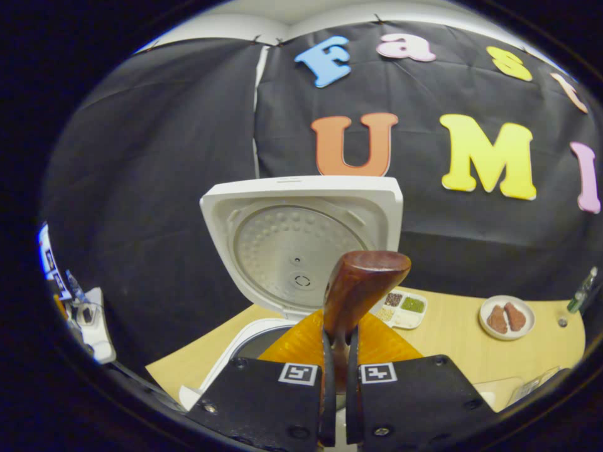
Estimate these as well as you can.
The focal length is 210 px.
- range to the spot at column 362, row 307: 8.3 cm
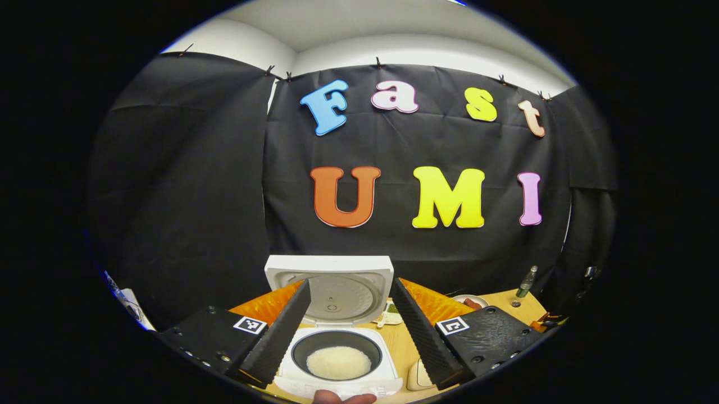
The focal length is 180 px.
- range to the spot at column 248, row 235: 71.5 cm
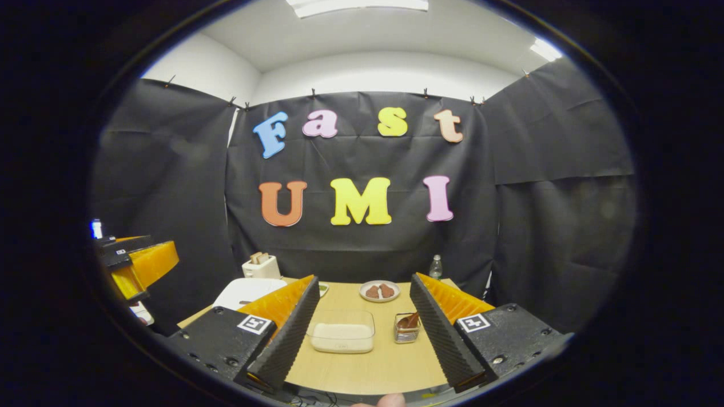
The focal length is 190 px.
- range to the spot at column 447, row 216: 103.4 cm
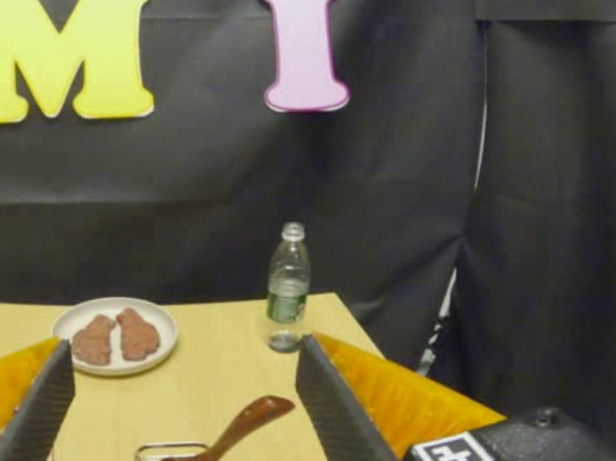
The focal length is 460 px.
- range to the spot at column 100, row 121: 72.5 cm
